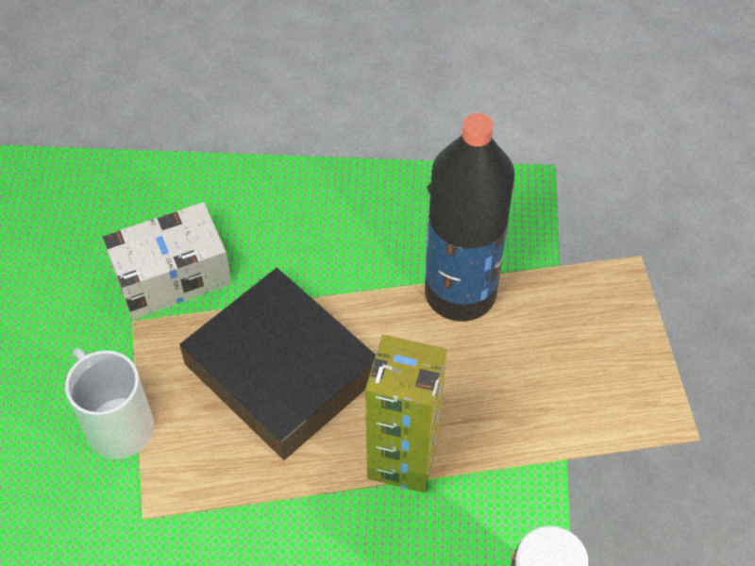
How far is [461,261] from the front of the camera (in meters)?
1.368

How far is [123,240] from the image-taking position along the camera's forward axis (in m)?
1.455

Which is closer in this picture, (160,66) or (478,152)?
(478,152)

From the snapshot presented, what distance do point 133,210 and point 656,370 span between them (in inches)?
26.55

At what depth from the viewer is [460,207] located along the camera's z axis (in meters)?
1.286

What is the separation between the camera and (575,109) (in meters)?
2.625

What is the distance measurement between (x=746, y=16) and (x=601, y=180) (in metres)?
0.590

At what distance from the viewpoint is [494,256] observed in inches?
54.30

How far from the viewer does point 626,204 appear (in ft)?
8.173

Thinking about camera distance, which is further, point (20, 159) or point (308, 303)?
point (20, 159)

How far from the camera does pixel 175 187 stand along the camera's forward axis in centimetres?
158.8

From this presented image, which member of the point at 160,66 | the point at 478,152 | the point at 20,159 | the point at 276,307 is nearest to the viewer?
the point at 478,152

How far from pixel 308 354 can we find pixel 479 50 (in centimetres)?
147.9

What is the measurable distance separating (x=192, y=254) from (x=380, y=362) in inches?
13.52

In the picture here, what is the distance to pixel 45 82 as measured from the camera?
2668mm

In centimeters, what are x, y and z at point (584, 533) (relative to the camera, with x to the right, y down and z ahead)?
(35.4, 42.8, 211.6)

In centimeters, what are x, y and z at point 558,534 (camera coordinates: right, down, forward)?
(17.2, 24.0, 118.0)
